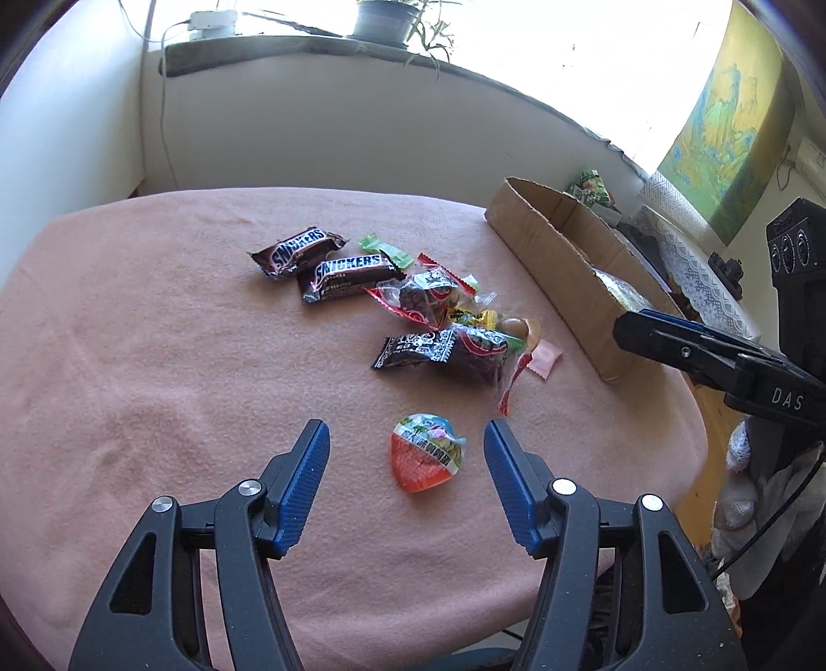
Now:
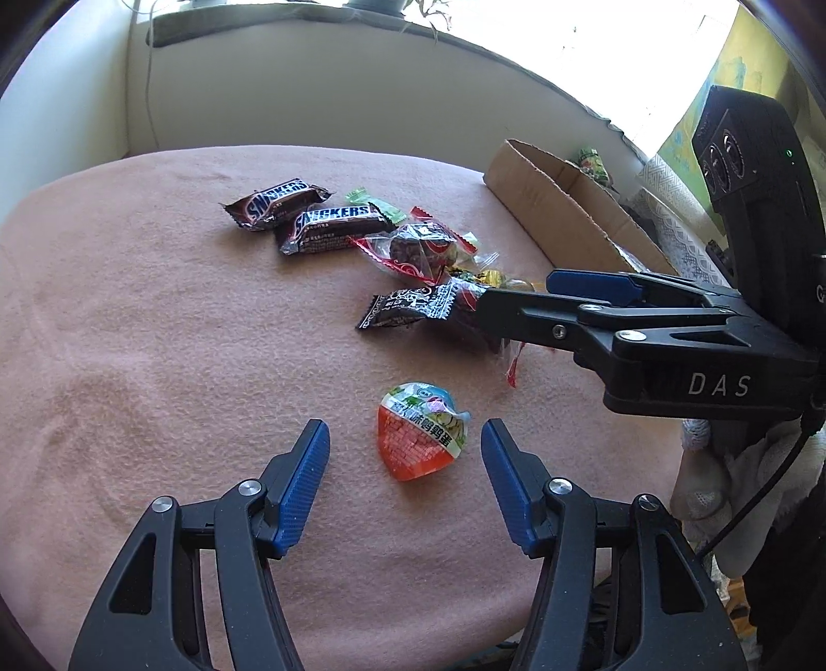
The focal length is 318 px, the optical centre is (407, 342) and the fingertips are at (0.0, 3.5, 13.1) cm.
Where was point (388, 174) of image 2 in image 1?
[396, 216]
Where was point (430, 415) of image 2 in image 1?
[433, 440]
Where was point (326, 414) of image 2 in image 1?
[348, 439]
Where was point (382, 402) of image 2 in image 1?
[395, 430]
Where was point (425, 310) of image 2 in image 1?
[429, 353]
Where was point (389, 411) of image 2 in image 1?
[400, 437]
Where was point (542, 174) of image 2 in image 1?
[538, 214]
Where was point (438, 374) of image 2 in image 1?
[440, 406]
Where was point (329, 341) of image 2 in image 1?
[349, 379]
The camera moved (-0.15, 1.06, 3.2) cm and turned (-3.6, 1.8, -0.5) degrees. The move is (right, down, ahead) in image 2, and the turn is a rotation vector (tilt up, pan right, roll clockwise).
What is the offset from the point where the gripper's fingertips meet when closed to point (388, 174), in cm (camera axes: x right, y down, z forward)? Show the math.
In image 1: (396, 216)
Lens distortion: too large to triangulate
Depth by eye ≈ 27.8 cm
Right of the camera ≈ -1.8 cm
Down from the camera ≈ -16.4 cm
From the fingertips = (right, down, depth) - fingertips = (-1.8, -16.4, 27.8) - (0.0, 3.5, 13.1) = (-1.8, -19.9, 14.7) cm
Is that point where the fingertips would close? no
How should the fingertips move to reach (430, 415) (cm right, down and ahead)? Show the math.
In image 1: (433, 440)
Lens distortion: small
Corrected for the turn = (433, 440) rotated by (3.6, -1.8, 0.5) degrees = (422, 419)
Disparity in x = 422 - 430 = -8 px, too small to triangulate
Depth by eye ≈ 13.1 cm
Right of the camera = (x - centre x) · depth / focal length = (430 - 407) · 13.1 / 318 = 0.9 cm
Down from the camera = (y - centre y) · depth / focal length = (415 - 342) · 13.1 / 318 = 3.0 cm
From the fingertips = (right, down, depth) - fingertips = (0.9, 3.0, 13.1) - (0.0, 3.5, 13.1) = (0.9, -0.5, 0.0) cm
Is that point where the fingertips would close? yes
